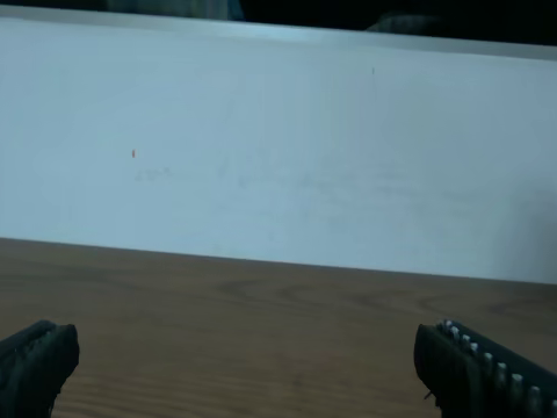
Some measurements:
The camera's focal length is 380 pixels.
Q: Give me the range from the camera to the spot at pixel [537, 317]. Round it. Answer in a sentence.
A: In this image, the depth of the spot at pixel [537, 317] is roughly 58 centimetres.
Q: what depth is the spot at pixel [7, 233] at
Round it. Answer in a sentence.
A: The spot at pixel [7, 233] has a depth from the camera of 62 centimetres.
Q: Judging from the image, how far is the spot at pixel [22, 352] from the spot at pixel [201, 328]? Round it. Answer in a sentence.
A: The spot at pixel [201, 328] lies at a distance from the spot at pixel [22, 352] of about 40 centimetres.
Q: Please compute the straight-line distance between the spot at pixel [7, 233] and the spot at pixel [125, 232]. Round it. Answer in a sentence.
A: From the spot at pixel [7, 233] to the spot at pixel [125, 232] it is 21 centimetres.
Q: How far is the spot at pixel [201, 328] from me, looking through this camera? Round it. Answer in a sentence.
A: Along the camera's viewing axis, the spot at pixel [201, 328] is 46 centimetres out.
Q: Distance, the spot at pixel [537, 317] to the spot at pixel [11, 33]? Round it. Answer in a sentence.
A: The distance of the spot at pixel [537, 317] from the spot at pixel [11, 33] is about 89 centimetres.
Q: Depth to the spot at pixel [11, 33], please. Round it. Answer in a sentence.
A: The camera is separated from the spot at pixel [11, 33] by 53 centimetres.
